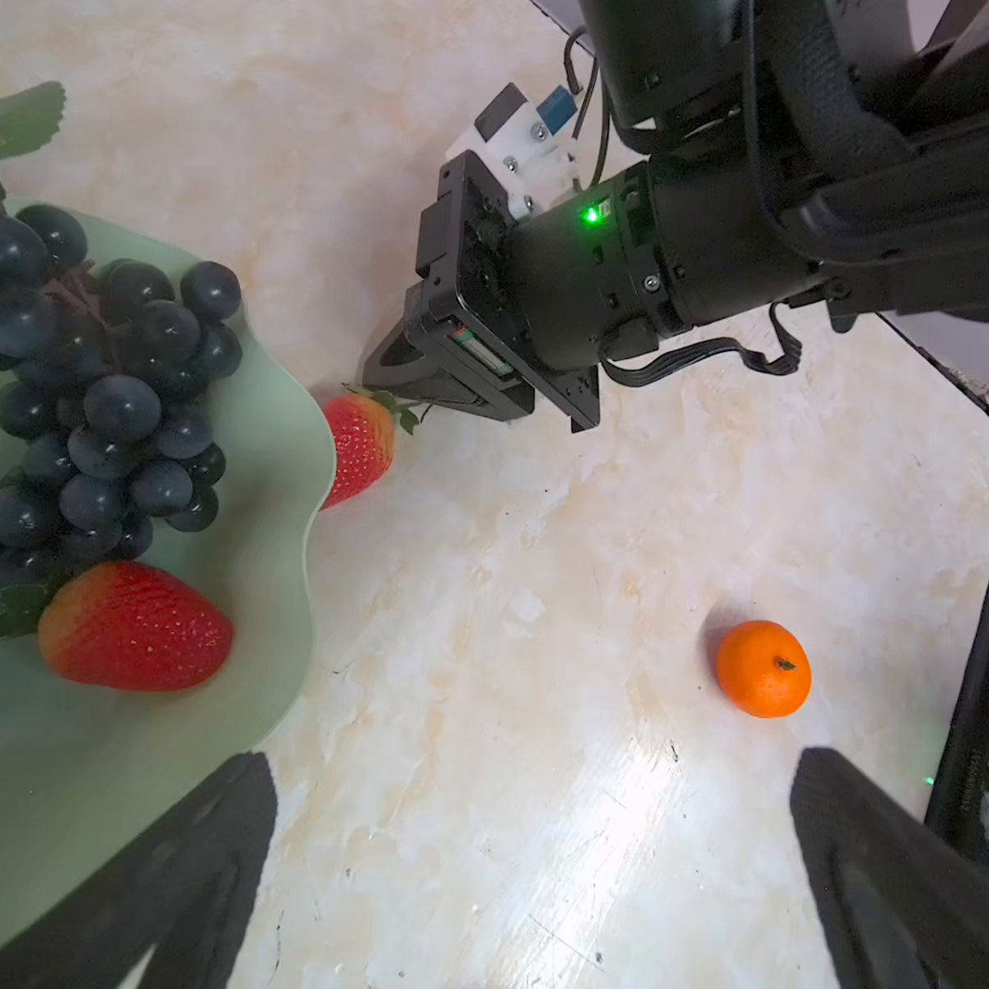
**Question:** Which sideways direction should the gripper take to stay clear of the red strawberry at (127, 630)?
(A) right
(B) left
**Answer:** A

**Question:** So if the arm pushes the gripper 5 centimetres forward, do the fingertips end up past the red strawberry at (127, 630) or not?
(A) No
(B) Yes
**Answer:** A

